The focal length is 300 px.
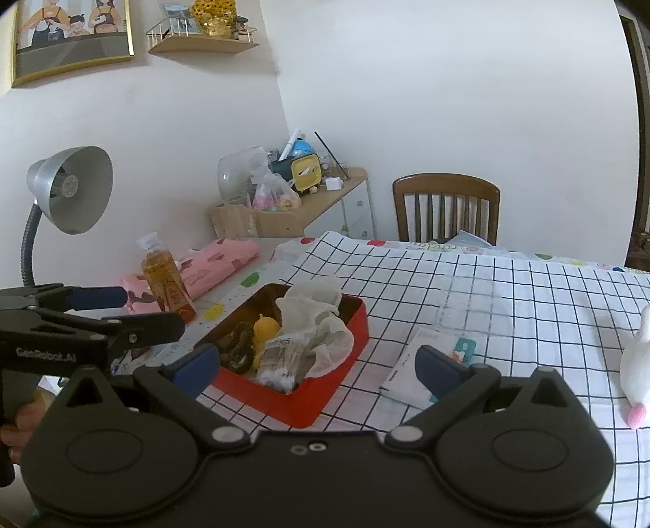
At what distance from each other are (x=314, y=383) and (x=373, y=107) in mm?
1150

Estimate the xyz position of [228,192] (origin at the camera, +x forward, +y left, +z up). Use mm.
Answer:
(875, 280, 260)

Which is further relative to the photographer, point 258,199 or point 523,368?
point 258,199

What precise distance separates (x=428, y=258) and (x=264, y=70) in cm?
111.2

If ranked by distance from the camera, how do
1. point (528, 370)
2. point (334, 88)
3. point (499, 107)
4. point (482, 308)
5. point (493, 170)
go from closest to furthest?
point (528, 370) → point (482, 308) → point (499, 107) → point (493, 170) → point (334, 88)

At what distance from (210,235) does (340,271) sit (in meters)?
0.563

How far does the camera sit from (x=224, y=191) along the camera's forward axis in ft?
2.858

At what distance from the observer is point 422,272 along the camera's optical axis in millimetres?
543

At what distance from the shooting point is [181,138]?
81.2 cm

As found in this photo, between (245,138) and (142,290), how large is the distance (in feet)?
2.337

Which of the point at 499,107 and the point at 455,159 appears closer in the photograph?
the point at 499,107

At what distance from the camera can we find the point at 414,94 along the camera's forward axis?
0.992 metres

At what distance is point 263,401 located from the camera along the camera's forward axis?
1.031 ft

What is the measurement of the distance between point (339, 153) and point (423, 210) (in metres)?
0.448

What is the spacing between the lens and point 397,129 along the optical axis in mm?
1101

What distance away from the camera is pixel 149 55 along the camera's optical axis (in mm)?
622

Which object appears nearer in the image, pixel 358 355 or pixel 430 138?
pixel 358 355

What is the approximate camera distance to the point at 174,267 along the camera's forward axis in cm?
51.7

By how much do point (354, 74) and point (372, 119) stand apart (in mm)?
216

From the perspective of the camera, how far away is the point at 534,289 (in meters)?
0.424

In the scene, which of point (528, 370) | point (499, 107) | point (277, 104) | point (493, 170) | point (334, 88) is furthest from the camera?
point (277, 104)

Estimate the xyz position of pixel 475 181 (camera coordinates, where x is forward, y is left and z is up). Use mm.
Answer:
(953, -561, 346)

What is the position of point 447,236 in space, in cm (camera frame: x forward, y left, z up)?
(117.9, -53.4, 16.9)
